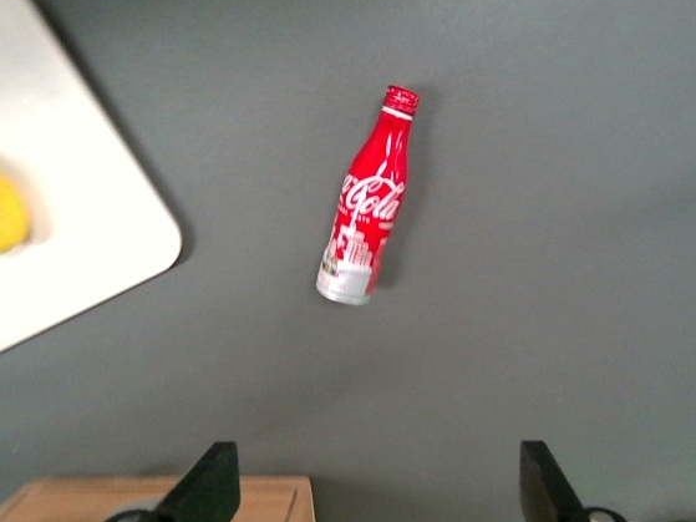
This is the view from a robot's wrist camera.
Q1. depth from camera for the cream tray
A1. It's about 17.0 inches away.

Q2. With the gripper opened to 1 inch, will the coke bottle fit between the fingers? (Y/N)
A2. N

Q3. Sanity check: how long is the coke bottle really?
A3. Roughly 7.3 inches.

